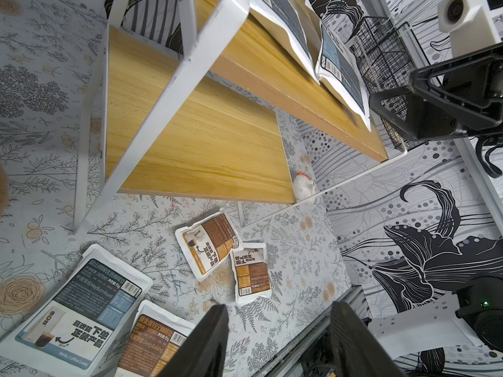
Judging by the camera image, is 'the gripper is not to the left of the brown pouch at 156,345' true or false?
true
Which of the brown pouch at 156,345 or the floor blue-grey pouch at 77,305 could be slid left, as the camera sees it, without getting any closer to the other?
the floor blue-grey pouch
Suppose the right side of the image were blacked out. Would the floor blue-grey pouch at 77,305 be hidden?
no
